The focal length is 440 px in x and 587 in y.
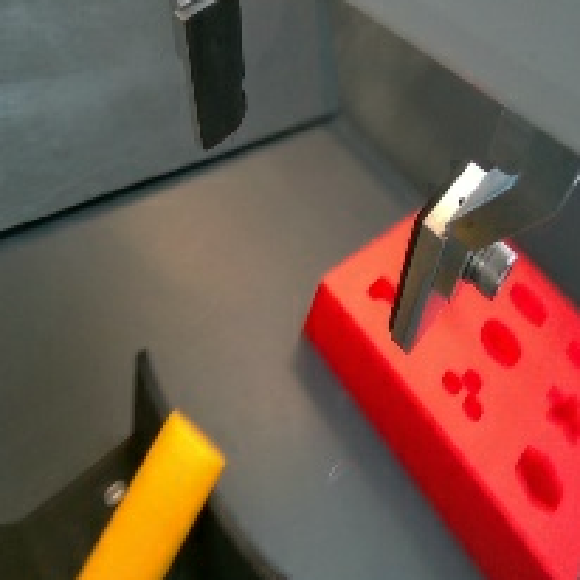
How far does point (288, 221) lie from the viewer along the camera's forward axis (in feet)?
1.519

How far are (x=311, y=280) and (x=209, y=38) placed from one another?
29.3 cm

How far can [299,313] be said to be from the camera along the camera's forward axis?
39.9 cm

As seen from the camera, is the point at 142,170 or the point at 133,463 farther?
the point at 142,170

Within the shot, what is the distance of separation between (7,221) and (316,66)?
0.401 m

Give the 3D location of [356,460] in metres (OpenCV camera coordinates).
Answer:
(0.051, 0.098, 0.337)

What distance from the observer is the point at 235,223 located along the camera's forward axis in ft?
1.428

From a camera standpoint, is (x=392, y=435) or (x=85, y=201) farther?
(x=85, y=201)

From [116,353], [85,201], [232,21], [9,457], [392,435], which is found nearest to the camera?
[232,21]

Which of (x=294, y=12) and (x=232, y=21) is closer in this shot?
(x=232, y=21)

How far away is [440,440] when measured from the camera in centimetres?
31.3

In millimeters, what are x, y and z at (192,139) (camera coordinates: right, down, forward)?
(-100, -117, 453)

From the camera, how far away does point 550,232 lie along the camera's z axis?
0.485 metres

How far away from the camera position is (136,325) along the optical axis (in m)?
0.340

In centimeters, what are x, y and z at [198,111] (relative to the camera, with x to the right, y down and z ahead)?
(-3.2, -4.7, 15.3)

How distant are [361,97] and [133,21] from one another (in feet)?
0.989

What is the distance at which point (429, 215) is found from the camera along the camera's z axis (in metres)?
0.108

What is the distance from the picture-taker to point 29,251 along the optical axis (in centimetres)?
34.4

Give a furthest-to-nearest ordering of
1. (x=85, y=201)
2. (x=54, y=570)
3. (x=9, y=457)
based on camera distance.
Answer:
(x=85, y=201) > (x=9, y=457) > (x=54, y=570)

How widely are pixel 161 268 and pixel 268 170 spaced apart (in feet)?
0.568

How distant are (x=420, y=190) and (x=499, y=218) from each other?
0.488m

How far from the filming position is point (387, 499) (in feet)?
1.073

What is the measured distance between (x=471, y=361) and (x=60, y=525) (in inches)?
12.03
